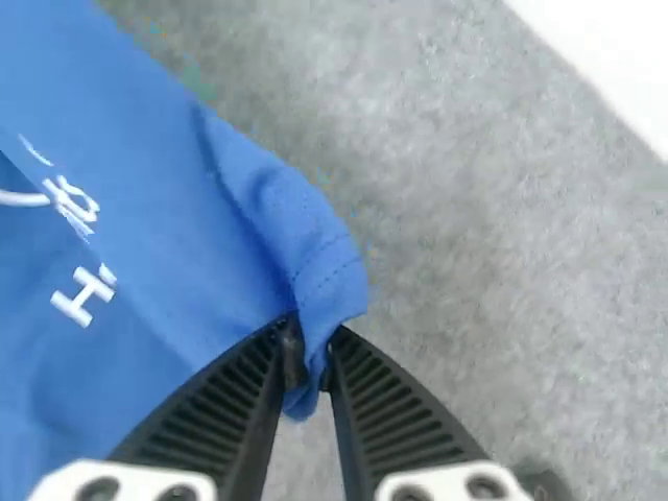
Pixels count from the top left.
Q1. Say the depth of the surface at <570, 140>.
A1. about 308 millimeters

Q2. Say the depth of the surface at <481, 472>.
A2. about 75 millimeters

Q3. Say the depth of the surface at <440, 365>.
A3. about 267 millimeters

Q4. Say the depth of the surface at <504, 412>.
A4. about 279 millimeters

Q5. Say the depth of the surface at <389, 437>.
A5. about 88 millimeters

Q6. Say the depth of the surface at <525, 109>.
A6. about 298 millimeters

